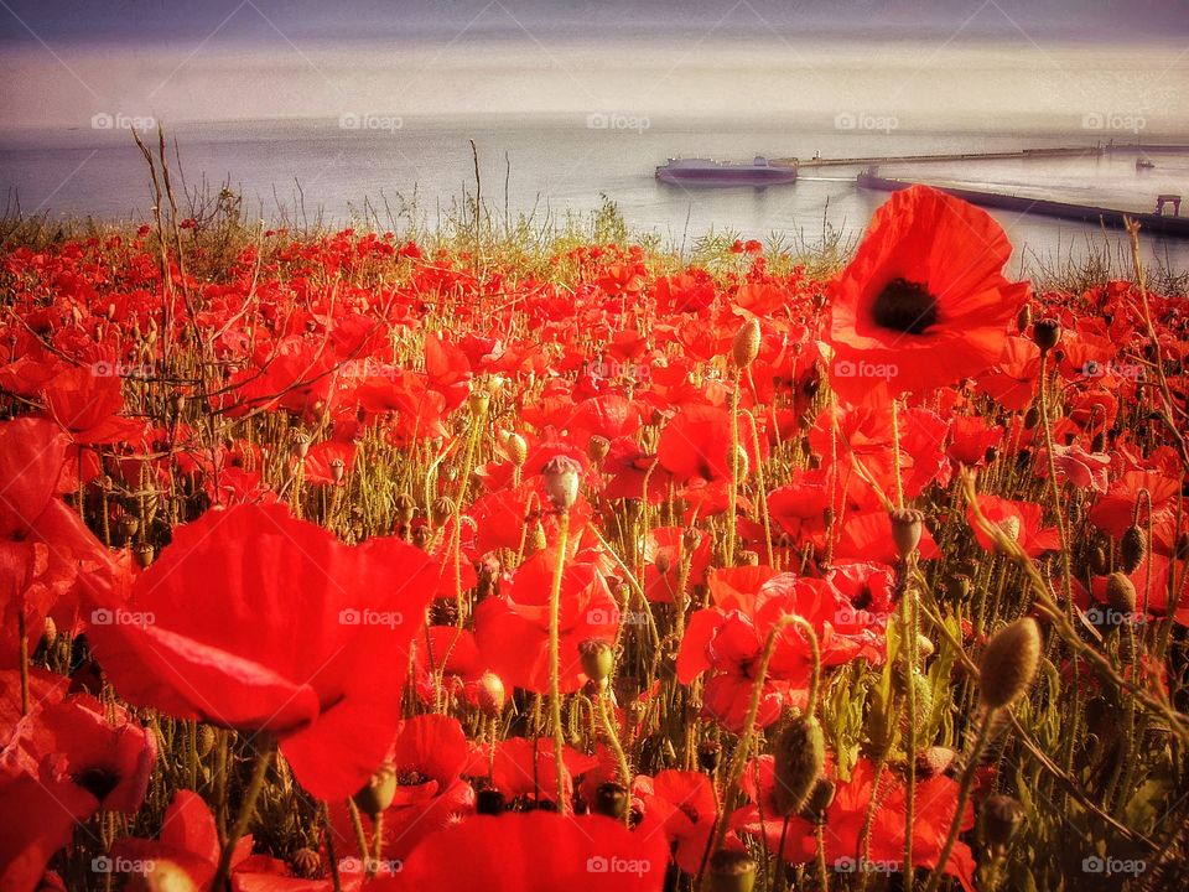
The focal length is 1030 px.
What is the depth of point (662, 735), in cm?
42.7
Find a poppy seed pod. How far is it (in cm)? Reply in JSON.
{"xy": [797, 762], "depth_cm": 23.5}
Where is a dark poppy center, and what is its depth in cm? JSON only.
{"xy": [904, 307], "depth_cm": 33.6}
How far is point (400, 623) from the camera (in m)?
0.188
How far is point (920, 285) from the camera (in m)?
0.333
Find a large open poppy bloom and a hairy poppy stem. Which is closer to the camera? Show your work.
Large open poppy bloom: pixel (274, 637), depth ≈ 19.5 cm
Hairy poppy stem: pixel (556, 657), depth ≈ 26.6 cm
Comparison: 19.5 < 26.6
Answer: large open poppy bloom
